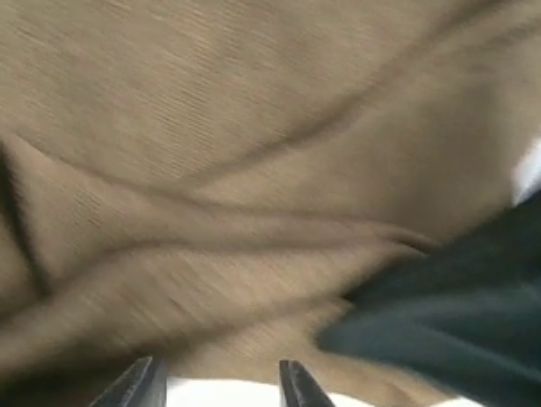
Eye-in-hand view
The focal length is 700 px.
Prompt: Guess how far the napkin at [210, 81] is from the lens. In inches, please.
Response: about 7.3 inches

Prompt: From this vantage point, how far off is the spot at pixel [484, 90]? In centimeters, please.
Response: about 24.1 centimeters

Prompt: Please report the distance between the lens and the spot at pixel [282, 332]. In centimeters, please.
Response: about 20.2 centimeters

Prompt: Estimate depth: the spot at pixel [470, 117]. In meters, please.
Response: about 0.242 meters

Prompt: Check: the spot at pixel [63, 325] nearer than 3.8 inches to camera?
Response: nope

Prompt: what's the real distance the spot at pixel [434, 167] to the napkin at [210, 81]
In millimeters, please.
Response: about 90 millimeters

